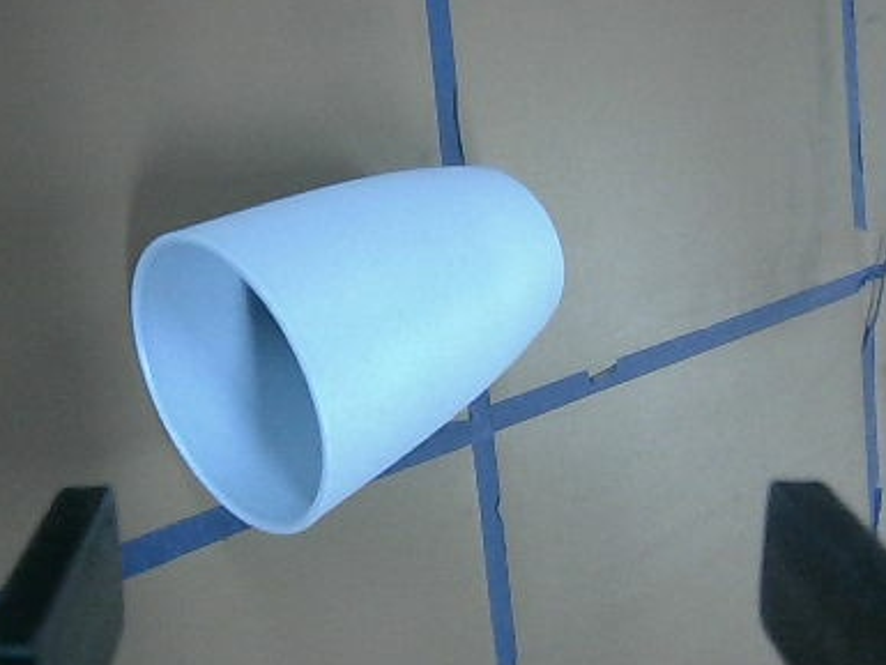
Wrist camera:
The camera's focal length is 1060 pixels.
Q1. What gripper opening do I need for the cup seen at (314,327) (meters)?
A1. 0.066

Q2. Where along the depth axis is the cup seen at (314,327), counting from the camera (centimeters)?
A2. 22.0

